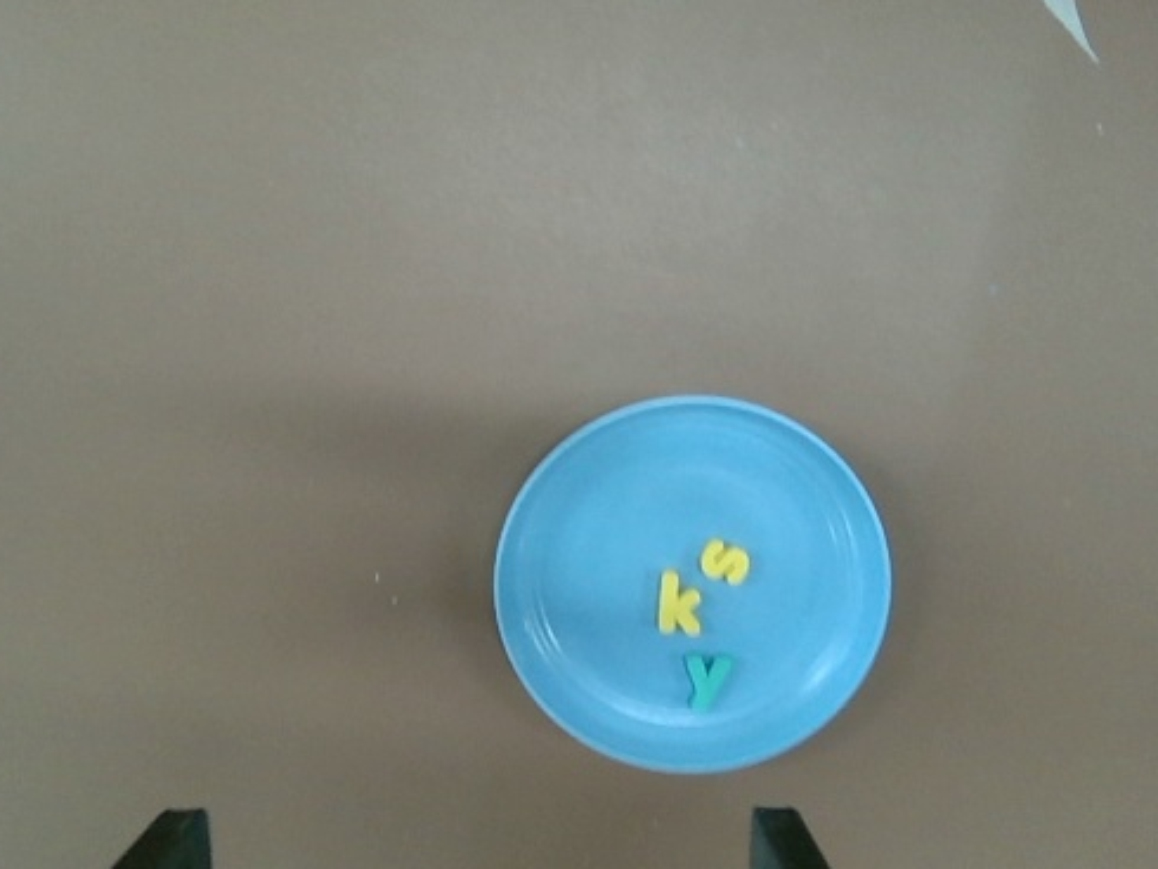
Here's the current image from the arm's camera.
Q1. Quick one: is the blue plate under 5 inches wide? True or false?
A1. false

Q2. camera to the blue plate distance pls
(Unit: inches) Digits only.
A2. 18.7

